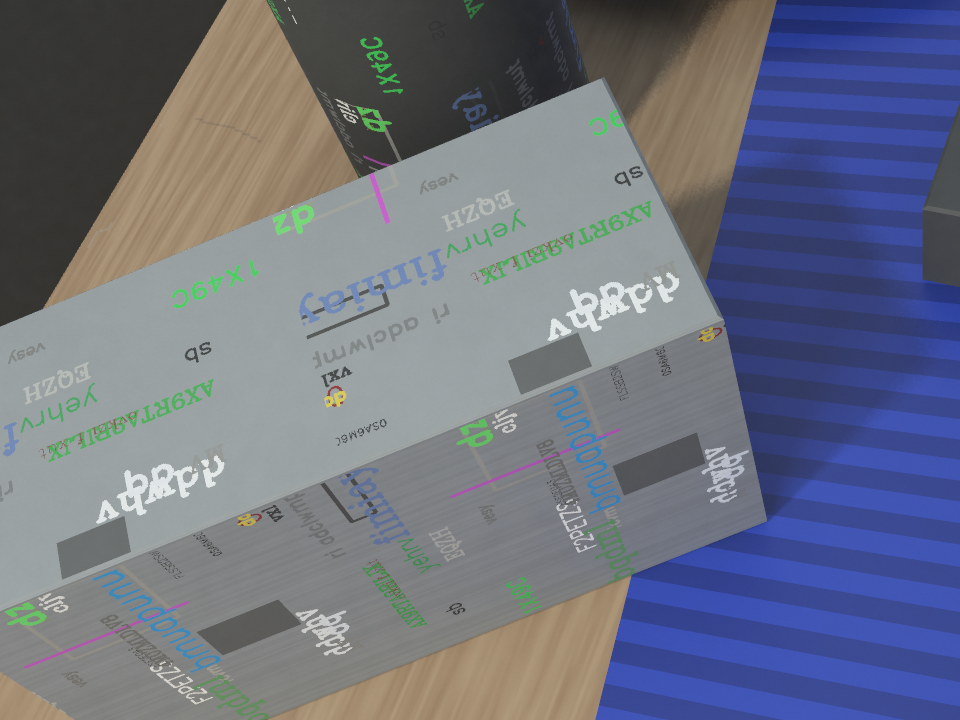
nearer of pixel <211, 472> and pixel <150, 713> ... pixel <211, 472>
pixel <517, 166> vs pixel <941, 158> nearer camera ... pixel <517, 166>
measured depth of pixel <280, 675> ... 33.5 centimetres
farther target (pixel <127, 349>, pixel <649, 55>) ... pixel <649, 55>
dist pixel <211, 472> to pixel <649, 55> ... 20.7 centimetres
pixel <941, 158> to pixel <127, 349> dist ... 19.0 centimetres
